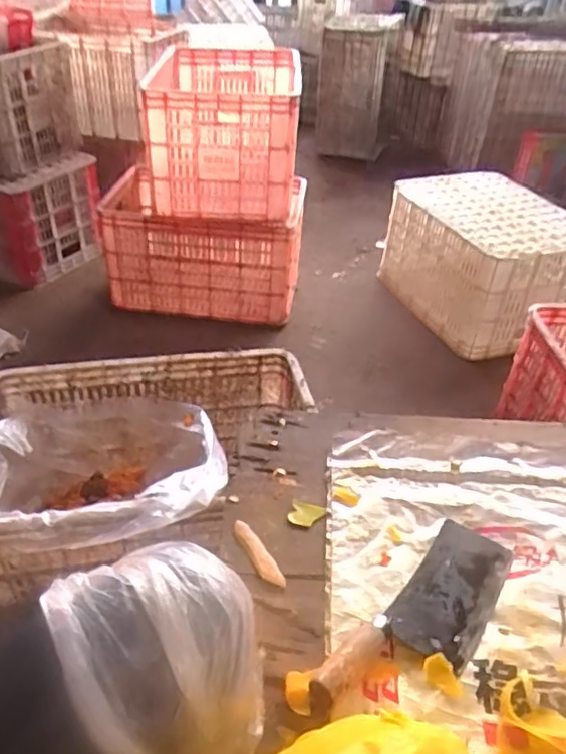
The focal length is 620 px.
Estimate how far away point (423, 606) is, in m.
0.568
